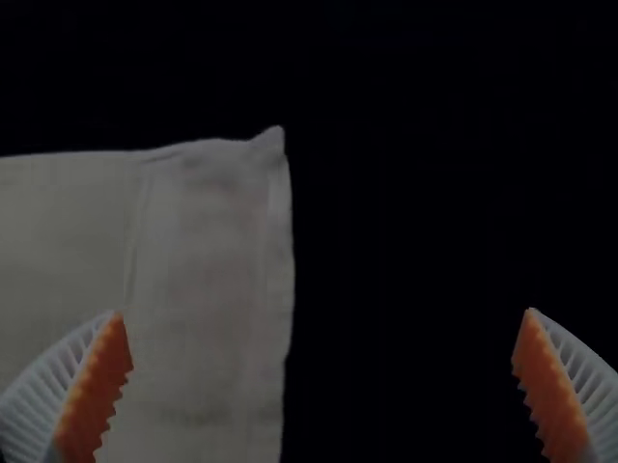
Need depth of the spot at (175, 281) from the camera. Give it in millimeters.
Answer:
Roughly 257 mm.
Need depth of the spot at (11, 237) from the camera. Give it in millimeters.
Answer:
Roughly 284 mm.
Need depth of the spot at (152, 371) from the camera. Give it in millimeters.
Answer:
Roughly 235 mm.
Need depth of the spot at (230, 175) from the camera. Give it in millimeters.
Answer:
Roughly 283 mm.
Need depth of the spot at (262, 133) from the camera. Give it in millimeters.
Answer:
Roughly 295 mm.
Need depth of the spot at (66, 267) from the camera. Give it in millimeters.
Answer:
Roughly 270 mm.
